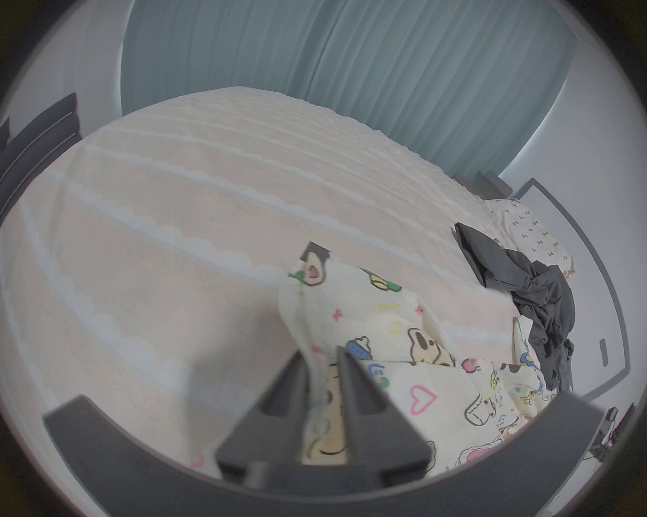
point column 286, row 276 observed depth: 4.4 in
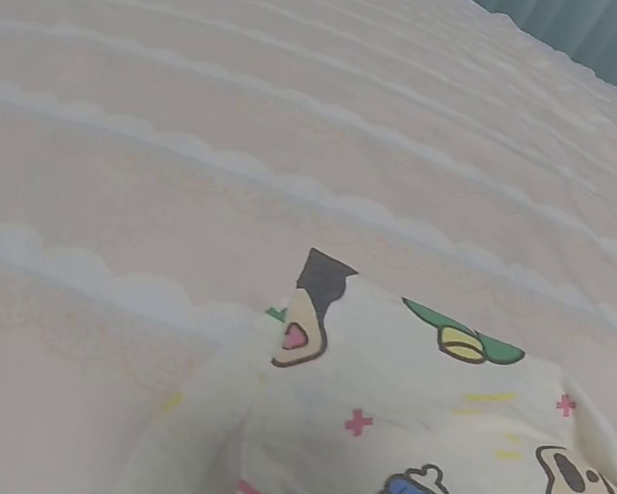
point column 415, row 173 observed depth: 8.0 in
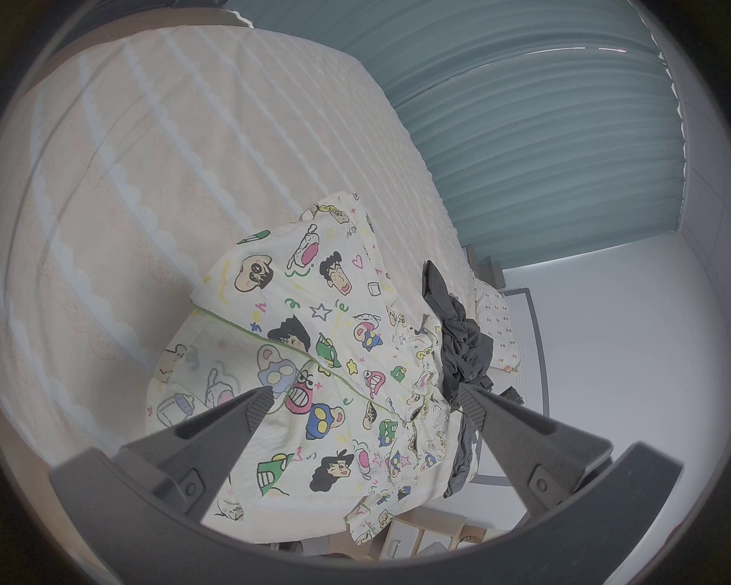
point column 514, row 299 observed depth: 56.2 in
